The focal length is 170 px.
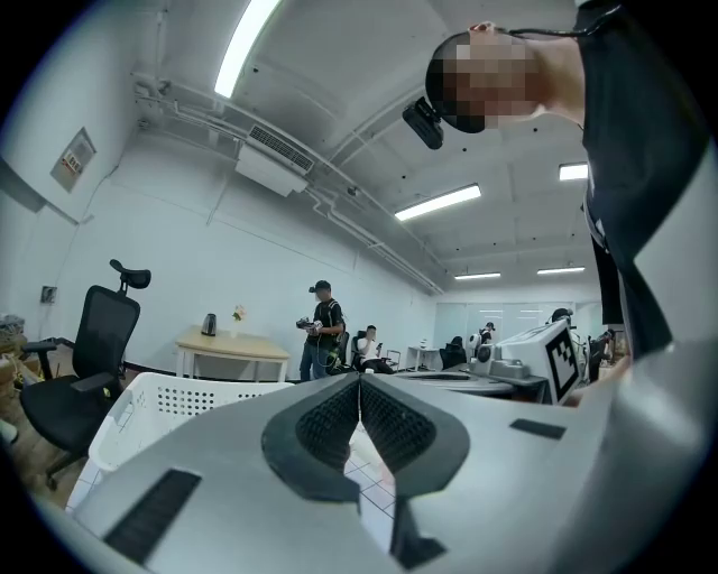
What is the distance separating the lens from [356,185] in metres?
2.08

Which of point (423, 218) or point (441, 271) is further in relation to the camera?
point (441, 271)

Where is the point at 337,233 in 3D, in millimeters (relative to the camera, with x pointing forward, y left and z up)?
(3312, 433, 1087)

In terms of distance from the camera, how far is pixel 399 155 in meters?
2.14

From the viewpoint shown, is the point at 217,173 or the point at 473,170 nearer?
the point at 217,173

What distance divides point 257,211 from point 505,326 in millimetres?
6081

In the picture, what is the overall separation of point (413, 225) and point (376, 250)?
1.12 m

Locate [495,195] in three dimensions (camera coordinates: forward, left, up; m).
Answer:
(2.338, -2.459, 1.658)

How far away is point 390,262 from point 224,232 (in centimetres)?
362.4

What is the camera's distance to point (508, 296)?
12.514 feet

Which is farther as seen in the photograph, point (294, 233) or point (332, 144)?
point (294, 233)

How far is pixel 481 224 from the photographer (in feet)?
10.32

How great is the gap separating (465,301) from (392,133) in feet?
15.57

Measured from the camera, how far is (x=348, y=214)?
305.2 centimetres

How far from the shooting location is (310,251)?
2.88 meters

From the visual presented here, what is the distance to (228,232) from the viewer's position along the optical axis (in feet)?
6.47

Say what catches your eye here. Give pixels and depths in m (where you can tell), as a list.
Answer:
- basket (168, 400)
- desk (230, 348): 1.240 m
- standing person (325, 335)
- kettle (210, 324): 1.369 m
- black chair (89, 348)

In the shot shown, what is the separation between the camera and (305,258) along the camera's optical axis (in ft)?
9.26
